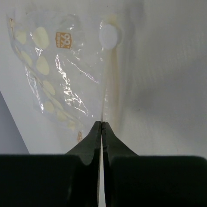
### For this image, determine the depth of the zipper seen at x=108, y=86. Measure in millimetres.
Measured from the camera, the zipper seen at x=108, y=86 is 162 millimeters away.

### Let me know the depth of the table seen at x=182, y=86. Measure in millimetres.
In this image, the depth of the table seen at x=182, y=86 is roughly 115 millimeters.

### What's the depth of the zip-top bag seen at x=55, y=82 in this frame? Measure in millimetres.
The camera is separated from the zip-top bag seen at x=55, y=82 by 217 millimeters.

### depth of the point at x=55, y=62
Measure in millimetres.
The point at x=55, y=62 is at a depth of 201 millimeters.

### Estimate the camera's range to the point at x=174, y=22. Measure in millimetres.
The distance between the lens and the point at x=174, y=22 is 103 millimeters.

